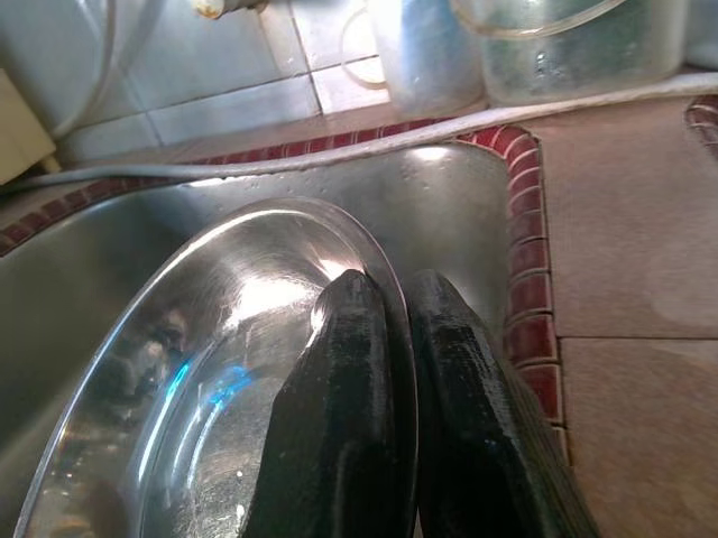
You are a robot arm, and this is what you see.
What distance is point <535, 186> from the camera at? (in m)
0.20

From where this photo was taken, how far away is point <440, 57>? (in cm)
29

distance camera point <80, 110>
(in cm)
48

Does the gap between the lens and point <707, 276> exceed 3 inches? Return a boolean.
true

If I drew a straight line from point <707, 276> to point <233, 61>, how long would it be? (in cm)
39

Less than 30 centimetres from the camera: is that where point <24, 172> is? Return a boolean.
false

